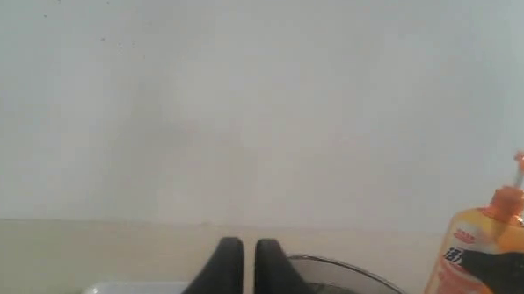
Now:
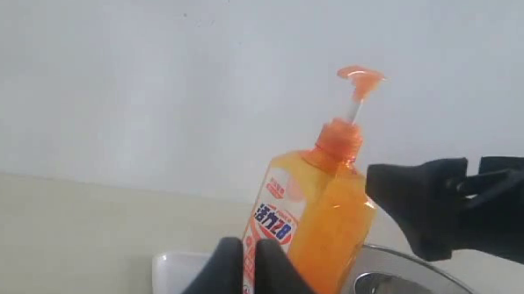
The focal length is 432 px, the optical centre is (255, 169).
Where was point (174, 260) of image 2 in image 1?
[108, 291]
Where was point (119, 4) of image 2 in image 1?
[31, 32]
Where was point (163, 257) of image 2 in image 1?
[94, 290]
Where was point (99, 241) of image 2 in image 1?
[22, 281]
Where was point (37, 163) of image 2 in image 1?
out of view
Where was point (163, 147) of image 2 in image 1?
[89, 176]
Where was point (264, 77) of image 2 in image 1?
[190, 99]
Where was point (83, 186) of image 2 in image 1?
[3, 223]
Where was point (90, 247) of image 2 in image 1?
[11, 288]
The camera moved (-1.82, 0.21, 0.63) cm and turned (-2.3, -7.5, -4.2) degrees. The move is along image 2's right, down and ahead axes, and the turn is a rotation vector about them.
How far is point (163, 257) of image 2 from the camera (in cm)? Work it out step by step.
Match in image 1: (94, 290)
Lens distortion: small
Corrected for the turn = (94, 290) rotated by (2.3, 7.5, 4.2) degrees = (150, 258)
Disparity in x = 150 - 163 = -13 px
Pixels from centre = 150 - 255 = -105 px
Depth = (focal length * move right - pixels from centre * move ahead) / disparity = (432 * (-1.82) - (-105) * 0.63) / (-13) = (-786.24 - (-66.15)) / (-13) = -720.09 / (-13) = 55.4 cm
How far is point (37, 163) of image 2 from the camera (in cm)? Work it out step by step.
Match in image 1: out of view, so can't triangulate
Depth by eye: about 69.0 cm
